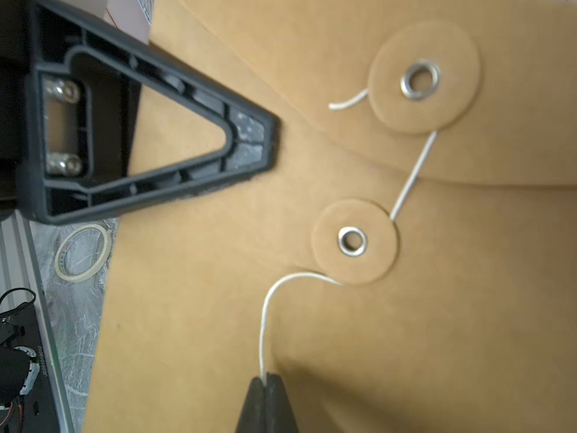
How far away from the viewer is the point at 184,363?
11.0 cm

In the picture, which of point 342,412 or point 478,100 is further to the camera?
point 342,412

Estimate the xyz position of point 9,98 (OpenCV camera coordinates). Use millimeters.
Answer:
(-83, -33, 83)

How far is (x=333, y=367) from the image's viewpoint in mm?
92

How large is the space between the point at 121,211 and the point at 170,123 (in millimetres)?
33

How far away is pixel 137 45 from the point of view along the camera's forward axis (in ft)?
0.27

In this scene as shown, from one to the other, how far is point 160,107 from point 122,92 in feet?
0.06

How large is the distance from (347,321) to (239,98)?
6.8 centimetres

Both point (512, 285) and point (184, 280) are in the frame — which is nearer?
point (512, 285)

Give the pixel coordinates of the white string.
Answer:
(262, 331)

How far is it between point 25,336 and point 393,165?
0.53 metres

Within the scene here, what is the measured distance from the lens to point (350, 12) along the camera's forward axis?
0.249 feet

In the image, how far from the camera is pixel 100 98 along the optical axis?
92 mm

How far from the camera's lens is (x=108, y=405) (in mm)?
123

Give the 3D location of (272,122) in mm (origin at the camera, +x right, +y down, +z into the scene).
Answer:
(-5, -24, 81)

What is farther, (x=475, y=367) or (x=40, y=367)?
(x=40, y=367)

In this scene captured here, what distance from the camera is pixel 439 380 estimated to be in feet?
0.27

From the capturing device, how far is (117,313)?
11.7 centimetres
